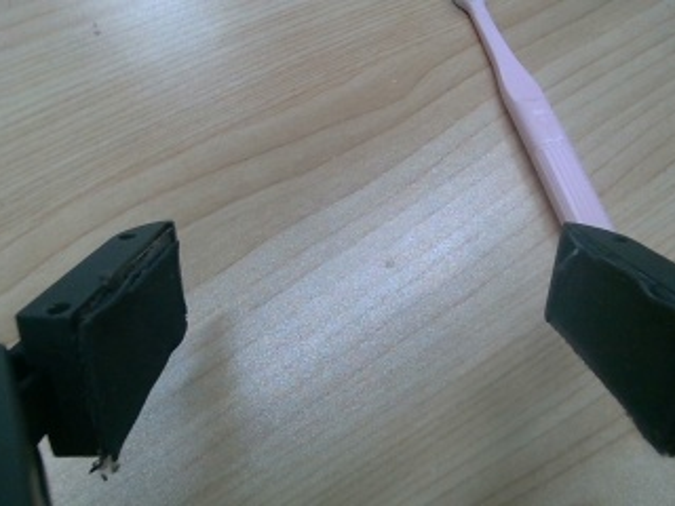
- the point at x=408, y=53 to the handle near x=543, y=159 dist (inches): 2.4
- camera range to the handle near x=543, y=159 (inches): 5.7
- Euclidean distance the point at x=319, y=287 to the point at x=49, y=53 (inches): 5.2
- front-most of the point at x=408, y=53, the point at x=399, y=235: point at x=399, y=235
- sensor-to-point at x=119, y=102 distance (inches): 6.1
- proximity winner the point at x=49, y=53 vs the point at x=313, y=256: point at x=313, y=256
